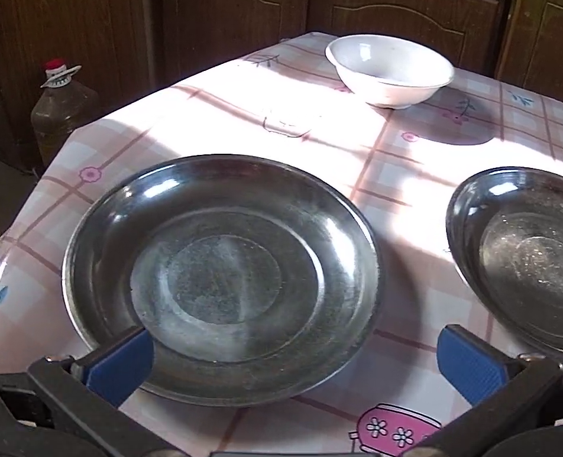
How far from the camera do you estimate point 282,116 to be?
0.47 m

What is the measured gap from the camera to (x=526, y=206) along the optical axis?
1.232ft

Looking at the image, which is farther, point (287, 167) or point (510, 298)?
point (287, 167)

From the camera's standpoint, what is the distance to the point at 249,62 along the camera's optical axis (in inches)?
21.63

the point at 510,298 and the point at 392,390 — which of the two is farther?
the point at 510,298

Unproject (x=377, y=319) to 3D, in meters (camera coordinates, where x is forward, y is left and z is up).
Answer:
(0.266, -0.059, -0.057)

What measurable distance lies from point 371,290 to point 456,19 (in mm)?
674

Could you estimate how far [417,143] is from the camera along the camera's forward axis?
448mm

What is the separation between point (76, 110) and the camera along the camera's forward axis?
35.88 inches

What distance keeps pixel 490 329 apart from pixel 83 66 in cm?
104.6

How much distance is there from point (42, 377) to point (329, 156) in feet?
1.22

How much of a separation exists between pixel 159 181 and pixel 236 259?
0.09 m

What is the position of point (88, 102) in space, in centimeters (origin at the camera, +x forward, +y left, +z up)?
(93.5, 45.4, 29.4)

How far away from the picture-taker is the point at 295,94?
50.8cm

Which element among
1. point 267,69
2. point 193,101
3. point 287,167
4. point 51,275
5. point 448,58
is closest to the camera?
point 51,275

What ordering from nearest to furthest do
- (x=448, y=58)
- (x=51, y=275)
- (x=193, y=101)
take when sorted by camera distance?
1. (x=51, y=275)
2. (x=193, y=101)
3. (x=448, y=58)

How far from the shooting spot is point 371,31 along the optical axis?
0.81 metres

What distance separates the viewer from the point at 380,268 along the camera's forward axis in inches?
11.64

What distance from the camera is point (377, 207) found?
376 mm

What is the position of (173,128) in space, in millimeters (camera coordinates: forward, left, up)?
(422, 107, 99)

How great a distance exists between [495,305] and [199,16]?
908 mm

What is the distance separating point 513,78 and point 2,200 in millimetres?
1284

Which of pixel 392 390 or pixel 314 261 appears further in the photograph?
pixel 314 261
